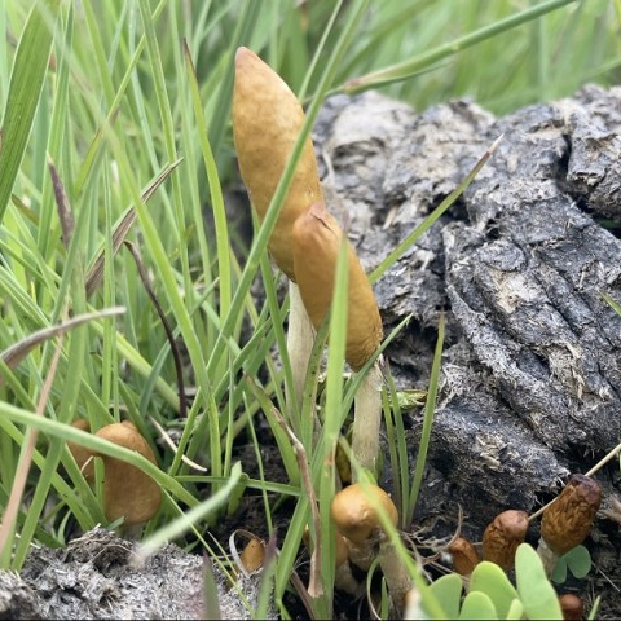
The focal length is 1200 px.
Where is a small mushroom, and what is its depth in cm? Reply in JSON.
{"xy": [124, 476], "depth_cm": 25.4}
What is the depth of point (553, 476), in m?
0.262
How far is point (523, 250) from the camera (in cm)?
29.1
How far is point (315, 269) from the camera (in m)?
0.222
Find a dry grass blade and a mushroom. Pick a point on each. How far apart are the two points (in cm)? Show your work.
Dry grass blade: at (311, 500), depth ~ 23.3 cm
Mushroom: at (264, 172), depth ~ 23.4 cm
Gap across the image ~ 6.4 cm
Depth gap = 23.4 - 23.3 = 0.1 cm
Total distance = sqrt(gap across the image**2 + depth gap**2) = sqrt(6.4**2 + 0.1**2) = 6.4 cm
